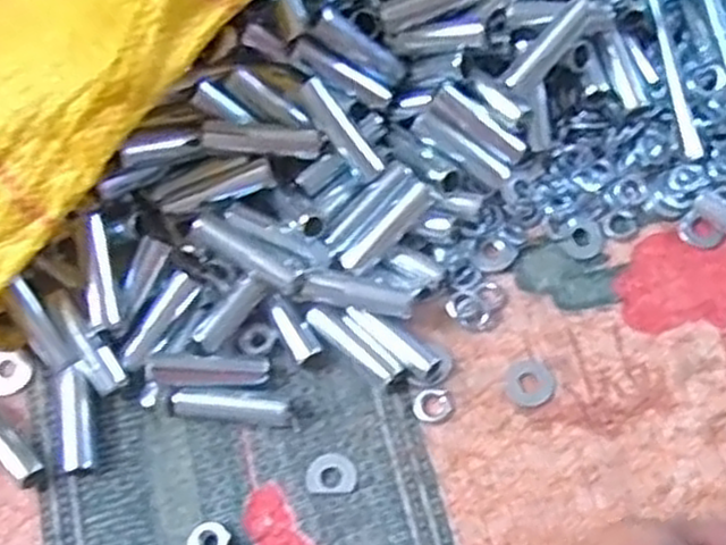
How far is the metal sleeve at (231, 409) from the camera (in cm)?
31.3
